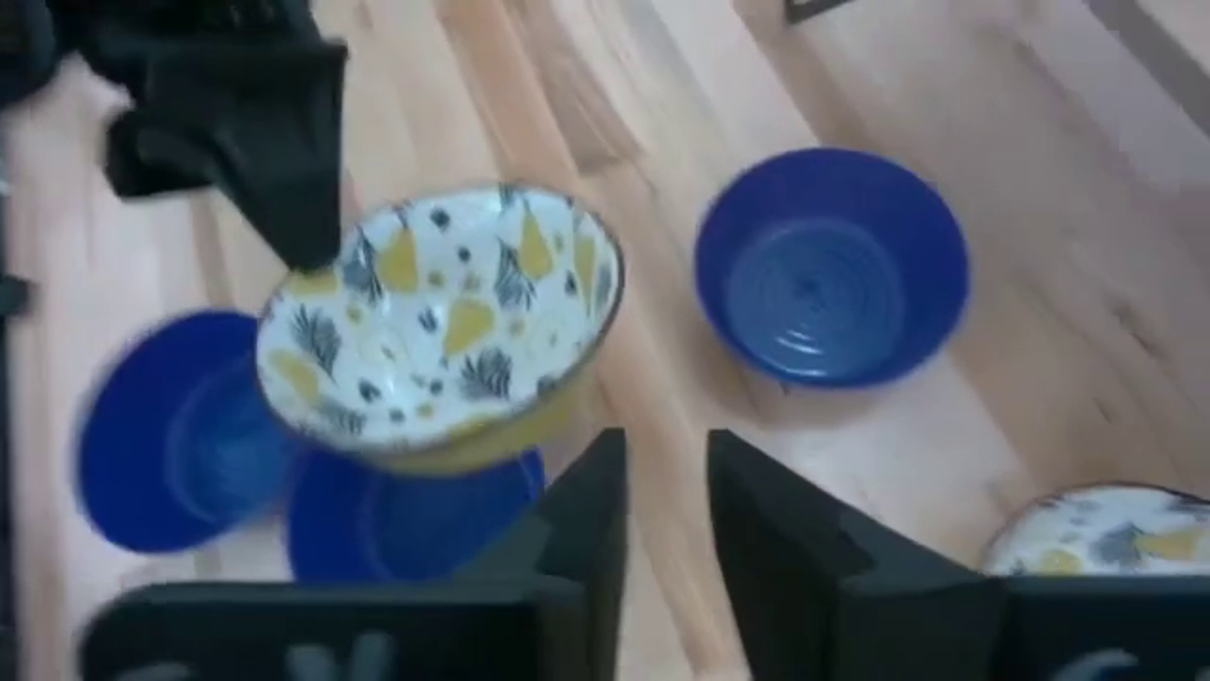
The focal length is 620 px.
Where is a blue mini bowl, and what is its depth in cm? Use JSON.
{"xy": [186, 454], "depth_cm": 32.7}
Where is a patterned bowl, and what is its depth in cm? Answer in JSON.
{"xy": [430, 341], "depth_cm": 23.0}
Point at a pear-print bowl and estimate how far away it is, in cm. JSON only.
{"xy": [1123, 528], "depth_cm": 23.0}
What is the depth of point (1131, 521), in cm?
22.6
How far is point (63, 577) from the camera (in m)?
0.316
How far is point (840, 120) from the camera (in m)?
0.339
